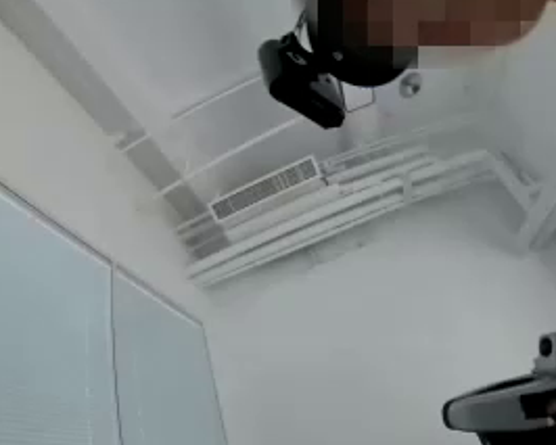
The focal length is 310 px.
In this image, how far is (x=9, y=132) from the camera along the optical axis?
4.463ft

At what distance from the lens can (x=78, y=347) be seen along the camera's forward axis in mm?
1176

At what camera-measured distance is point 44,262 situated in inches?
48.98

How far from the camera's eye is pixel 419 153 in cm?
278.0

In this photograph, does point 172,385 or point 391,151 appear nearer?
point 172,385

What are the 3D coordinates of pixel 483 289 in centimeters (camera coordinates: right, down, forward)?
(174.4, 47.0, 238.0)

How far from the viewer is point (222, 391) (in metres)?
2.306

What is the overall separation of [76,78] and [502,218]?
3.730 meters

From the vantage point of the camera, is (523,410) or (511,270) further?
(511,270)

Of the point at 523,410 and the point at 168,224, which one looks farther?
the point at 168,224

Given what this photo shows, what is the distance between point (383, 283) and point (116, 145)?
252.0 cm

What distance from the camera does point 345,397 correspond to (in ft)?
6.822

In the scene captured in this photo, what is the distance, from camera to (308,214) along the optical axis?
270.1cm

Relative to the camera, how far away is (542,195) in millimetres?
2043

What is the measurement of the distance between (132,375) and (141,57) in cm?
208.4

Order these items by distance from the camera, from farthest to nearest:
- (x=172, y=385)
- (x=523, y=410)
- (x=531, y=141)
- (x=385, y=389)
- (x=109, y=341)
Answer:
(x=531, y=141) → (x=385, y=389) → (x=172, y=385) → (x=109, y=341) → (x=523, y=410)

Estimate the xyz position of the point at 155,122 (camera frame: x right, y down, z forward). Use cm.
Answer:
(-89.7, -78.7, 235.8)

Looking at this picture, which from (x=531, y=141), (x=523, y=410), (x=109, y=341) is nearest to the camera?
(x=523, y=410)

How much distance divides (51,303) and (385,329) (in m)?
2.297

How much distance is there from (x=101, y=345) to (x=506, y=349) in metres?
2.784

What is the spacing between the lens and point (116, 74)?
203.0 cm

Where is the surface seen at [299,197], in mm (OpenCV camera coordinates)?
(181, -210, 2689)

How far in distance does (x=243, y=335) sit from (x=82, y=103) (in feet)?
7.483
